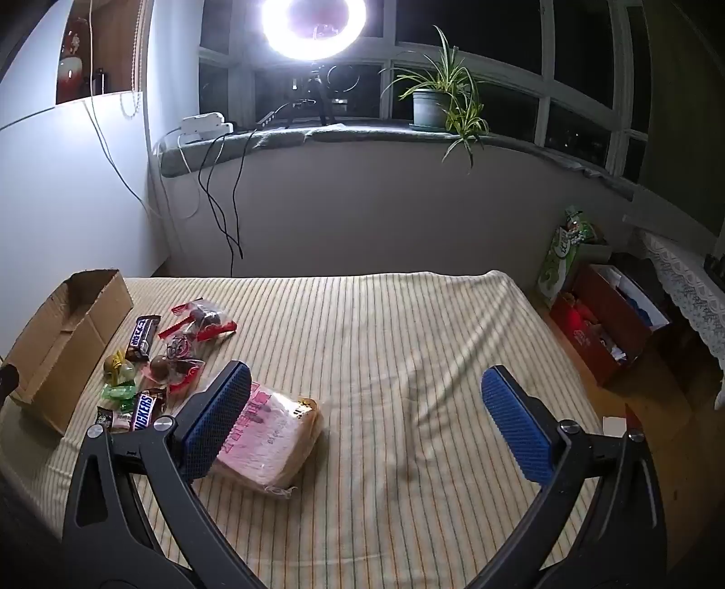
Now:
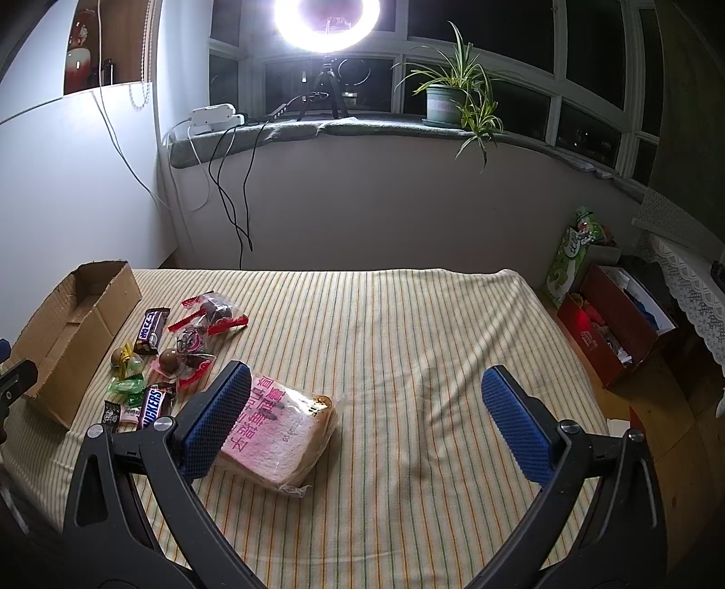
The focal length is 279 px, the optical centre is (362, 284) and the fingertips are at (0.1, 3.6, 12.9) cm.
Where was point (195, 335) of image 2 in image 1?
[184, 342]
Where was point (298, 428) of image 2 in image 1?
[283, 430]
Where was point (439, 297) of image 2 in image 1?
[426, 300]
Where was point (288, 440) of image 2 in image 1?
[273, 442]
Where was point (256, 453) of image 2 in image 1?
[243, 456]
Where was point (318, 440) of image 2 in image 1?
[304, 442]
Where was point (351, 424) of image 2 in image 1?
[338, 427]
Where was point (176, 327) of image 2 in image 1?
[167, 334]
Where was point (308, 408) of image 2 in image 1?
[293, 411]
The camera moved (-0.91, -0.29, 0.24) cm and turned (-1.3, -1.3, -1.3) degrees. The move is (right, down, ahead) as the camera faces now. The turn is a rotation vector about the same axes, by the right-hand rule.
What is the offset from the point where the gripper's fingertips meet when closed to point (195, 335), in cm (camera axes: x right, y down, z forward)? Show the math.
Match in image 1: (184, 342)
Lens distortion: too large to triangulate
Depth by eye ~ 24.6 cm
Right of the camera ~ -17.2 cm
Down from the camera ~ 5.3 cm
Offset = (right, down, depth) - fingertips = (-17.2, 5.3, 24.6) - (0.1, 3.6, 12.9) = (-17.3, 1.7, 11.7) cm
Would closing now pinch that exact spot? no
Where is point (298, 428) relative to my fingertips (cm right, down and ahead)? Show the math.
Match in image 1: (283, 430)
Lens distortion: too large to triangulate
Depth by eye ~ 17.9 cm
Right of the camera ~ -4.7 cm
Down from the camera ~ 10.5 cm
Offset = (right, down, depth) - fingertips = (-4.7, 10.5, 17.9) - (0.1, 3.6, 12.9) = (-4.8, 6.9, 5.0) cm
Would closing now pinch that exact spot? no
